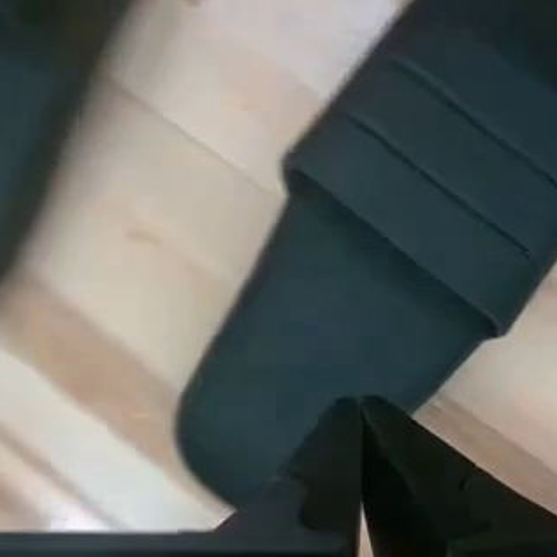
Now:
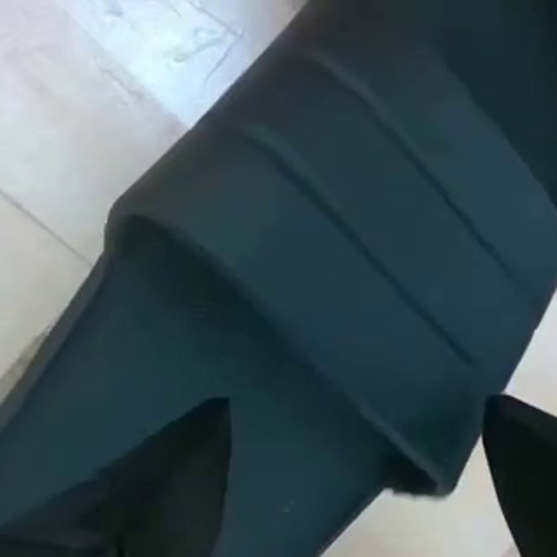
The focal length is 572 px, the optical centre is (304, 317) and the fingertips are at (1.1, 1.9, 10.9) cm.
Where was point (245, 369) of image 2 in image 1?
[372, 266]
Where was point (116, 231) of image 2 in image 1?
[287, 175]
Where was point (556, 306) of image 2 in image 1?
out of view
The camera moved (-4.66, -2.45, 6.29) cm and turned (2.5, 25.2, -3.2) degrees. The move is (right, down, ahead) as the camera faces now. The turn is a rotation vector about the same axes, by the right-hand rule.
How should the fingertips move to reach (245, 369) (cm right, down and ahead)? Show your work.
Match in image 1: (372, 266)
Lens distortion: small
Without the rotation = (372, 266) rotated by (-2.5, -25.2, 3.2) degrees = (116, 286)
Disparity in x = 116 - 245 = -129 px
Pixels from centre = 116 - 304 = -188 px
Depth = (focal length * move right - pixels from centre * move ahead) / disparity = (572 * (-4.66) - (-188) * 6.29) / (-129) = (-2665.52 - (-1182.52)) / (-129) = -1483 / (-129) = 11.5 cm
Right of the camera = (x - centre x) * depth / focal length = (245 - 304) * 11.5 / 572 = -1.2 cm
Down from the camera = (y - centre y) * depth / focal length = (369 - 317) * 11.5 / 572 = 1.0 cm
Offset = (right, down, depth) - fingertips = (-1.2, 1.0, 11.5) - (1.1, 1.9, 10.9) = (-2.3, -0.9, 0.6) cm
If I closed now, would that point be between the fingertips? maybe
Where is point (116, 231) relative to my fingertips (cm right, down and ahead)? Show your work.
Match in image 1: (287, 175)
Lens distortion: small
Without the rotation = (287, 175) rotated by (-2.5, -25.2, 3.2) degrees = (24, 178)
Disparity in x = 24 - 116 = -92 px
Pixels from centre = 24 - 304 = -280 px
Depth = (focal length * move right - pixels from centre * move ahead) / disparity = (572 * (-4.66) - (-280) * 6.29) / (-92) = (-2665.52 - (-1761.2)) / (-92) = -904.32 / (-92) = 9.8 cm
Right of the camera = (x - centre x) * depth / focal length = (116 - 304) * 9.8 / 572 = -3.2 cm
Down from the camera = (y - centre y) * depth / focal length = (231 - 317) * 9.8 / 572 = -1.5 cm
Offset = (right, down, depth) - fingertips = (-3.2, -1.5, 9.8) - (1.1, 1.9, 10.9) = (-4.3, -3.4, -1.1) cm
If I closed now, would that point be between the fingertips? no
